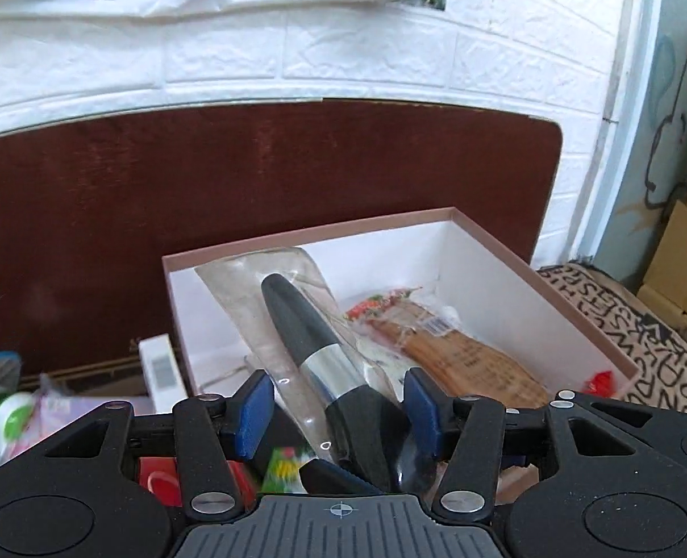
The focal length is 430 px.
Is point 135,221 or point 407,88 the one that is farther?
point 407,88

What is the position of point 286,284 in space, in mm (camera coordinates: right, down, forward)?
(-22, 2, 162)

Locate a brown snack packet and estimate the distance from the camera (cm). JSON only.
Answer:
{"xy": [457, 352], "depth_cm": 36.9}

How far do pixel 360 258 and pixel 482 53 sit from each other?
0.28 metres

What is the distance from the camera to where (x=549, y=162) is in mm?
506

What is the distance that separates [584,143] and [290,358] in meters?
0.69

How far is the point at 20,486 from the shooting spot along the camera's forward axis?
53 millimetres

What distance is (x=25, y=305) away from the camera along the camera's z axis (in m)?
0.29

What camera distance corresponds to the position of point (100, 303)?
12.71 inches

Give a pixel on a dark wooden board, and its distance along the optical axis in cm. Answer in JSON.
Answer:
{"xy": [150, 199], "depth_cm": 30.2}

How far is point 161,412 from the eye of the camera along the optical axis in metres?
0.21

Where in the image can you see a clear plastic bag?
(307, 341)

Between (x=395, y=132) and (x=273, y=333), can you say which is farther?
(x=395, y=132)

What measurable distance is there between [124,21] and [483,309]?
423mm

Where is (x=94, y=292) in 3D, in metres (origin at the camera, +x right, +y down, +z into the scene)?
(-0.211, 0.011, 0.315)

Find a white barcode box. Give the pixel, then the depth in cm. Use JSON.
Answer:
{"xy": [162, 369], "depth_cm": 23.1}

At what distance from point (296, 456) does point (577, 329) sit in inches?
9.79

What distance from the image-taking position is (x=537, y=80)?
0.48 m

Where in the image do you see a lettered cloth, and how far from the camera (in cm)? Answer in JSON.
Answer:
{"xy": [673, 346], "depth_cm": 47.3}

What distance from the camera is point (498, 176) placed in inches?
18.57

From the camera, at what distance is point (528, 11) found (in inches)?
16.35

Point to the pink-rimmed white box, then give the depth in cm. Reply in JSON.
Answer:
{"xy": [508, 261], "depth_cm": 38.3}

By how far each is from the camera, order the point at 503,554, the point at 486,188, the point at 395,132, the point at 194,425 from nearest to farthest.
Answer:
the point at 503,554 → the point at 194,425 → the point at 395,132 → the point at 486,188
